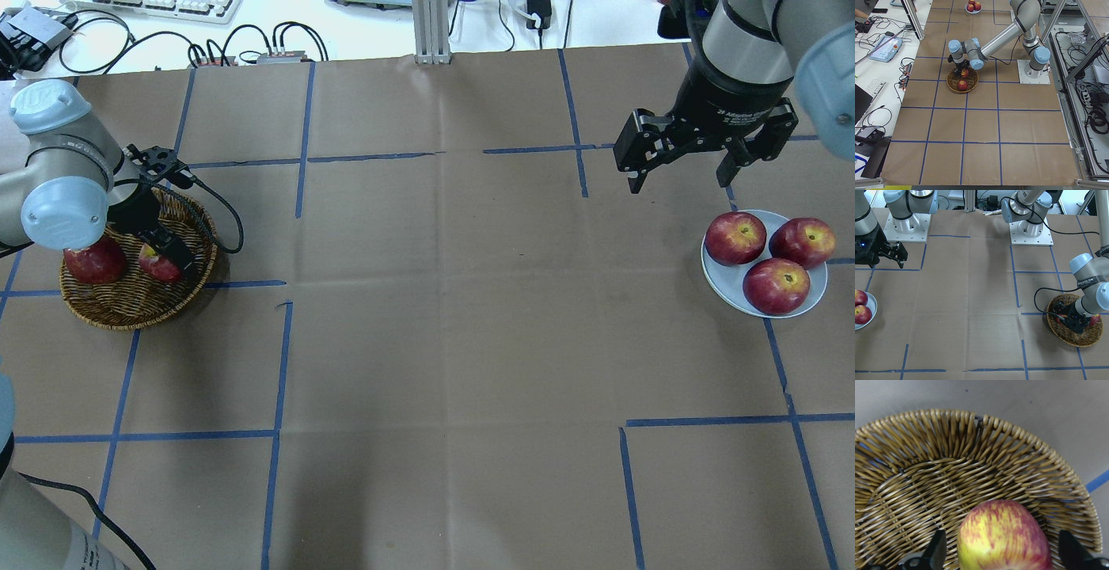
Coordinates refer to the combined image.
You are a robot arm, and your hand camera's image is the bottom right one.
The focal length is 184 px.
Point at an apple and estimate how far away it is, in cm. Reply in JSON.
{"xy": [1002, 532], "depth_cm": 11.3}
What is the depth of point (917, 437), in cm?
13.6
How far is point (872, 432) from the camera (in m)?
0.124
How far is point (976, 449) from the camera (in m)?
0.146
